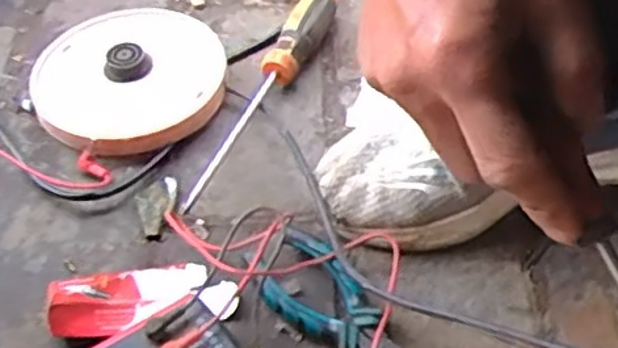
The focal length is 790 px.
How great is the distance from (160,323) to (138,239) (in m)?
0.098

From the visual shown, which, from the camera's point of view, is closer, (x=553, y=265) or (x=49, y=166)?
(x=553, y=265)

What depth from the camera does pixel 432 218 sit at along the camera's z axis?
0.510 metres

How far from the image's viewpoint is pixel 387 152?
1.737ft

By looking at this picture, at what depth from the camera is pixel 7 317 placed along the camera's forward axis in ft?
1.683

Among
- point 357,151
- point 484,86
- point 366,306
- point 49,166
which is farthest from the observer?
point 49,166

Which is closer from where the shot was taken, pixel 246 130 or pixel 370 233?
pixel 370 233

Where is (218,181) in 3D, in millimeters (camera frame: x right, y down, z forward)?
(-63, 5, 563)

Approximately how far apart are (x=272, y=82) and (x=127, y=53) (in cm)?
11.1

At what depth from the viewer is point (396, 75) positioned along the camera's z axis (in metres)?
0.295

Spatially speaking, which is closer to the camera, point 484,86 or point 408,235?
point 484,86

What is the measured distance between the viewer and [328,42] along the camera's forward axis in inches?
26.12

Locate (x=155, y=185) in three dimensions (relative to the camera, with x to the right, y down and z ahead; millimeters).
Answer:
(-108, 8, 569)

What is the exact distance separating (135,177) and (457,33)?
0.351m

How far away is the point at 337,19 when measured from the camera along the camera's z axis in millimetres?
675

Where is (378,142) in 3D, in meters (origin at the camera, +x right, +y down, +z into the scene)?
(0.048, -0.022, 0.540)

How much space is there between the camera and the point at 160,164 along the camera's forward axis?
0.582 meters

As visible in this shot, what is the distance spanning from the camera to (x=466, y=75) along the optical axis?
272 mm

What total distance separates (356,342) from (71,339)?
17.4 cm

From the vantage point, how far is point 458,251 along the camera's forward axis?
53.2 centimetres

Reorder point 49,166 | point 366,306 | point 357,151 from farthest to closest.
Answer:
point 49,166 → point 357,151 → point 366,306

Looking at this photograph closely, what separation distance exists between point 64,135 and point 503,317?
33.3 cm

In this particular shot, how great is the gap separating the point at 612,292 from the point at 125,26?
43.7 centimetres
